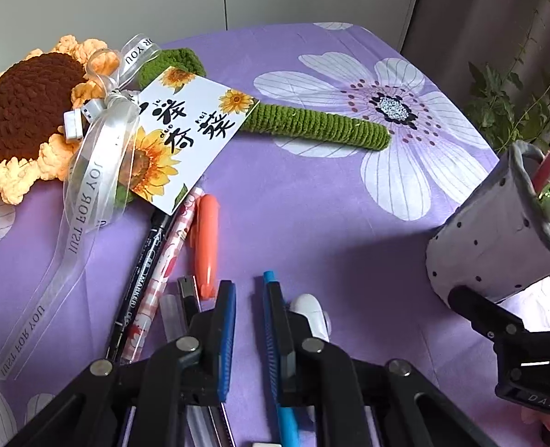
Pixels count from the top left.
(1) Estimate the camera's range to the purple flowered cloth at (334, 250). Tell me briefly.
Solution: The depth is 179 mm.
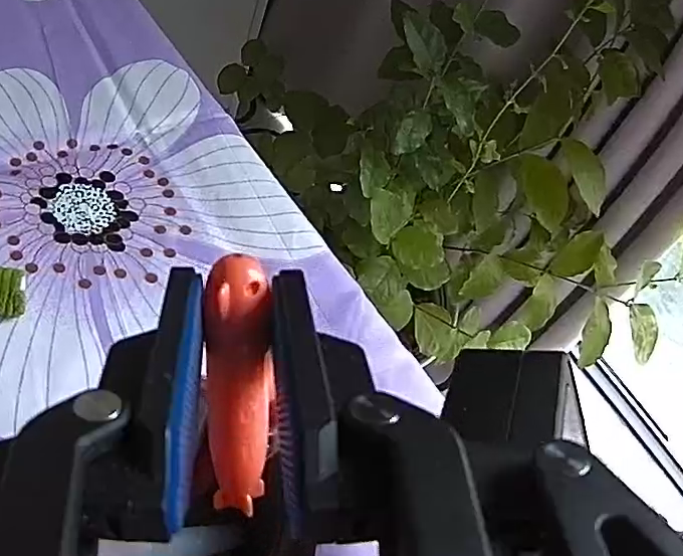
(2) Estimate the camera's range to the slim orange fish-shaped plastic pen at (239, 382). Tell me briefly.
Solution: The depth is 119 mm.
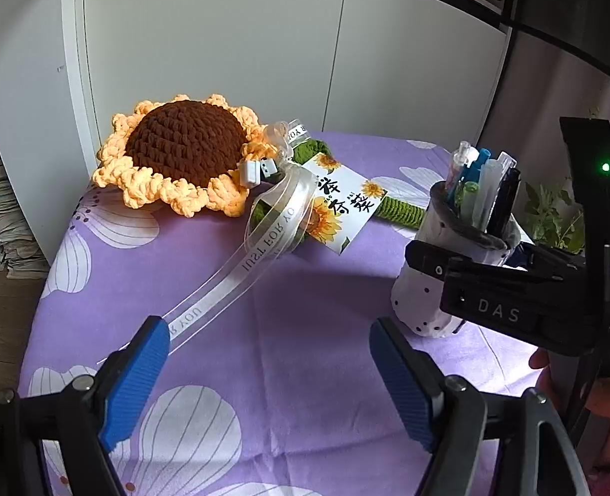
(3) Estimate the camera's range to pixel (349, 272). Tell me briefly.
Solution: The depth is 270 mm.
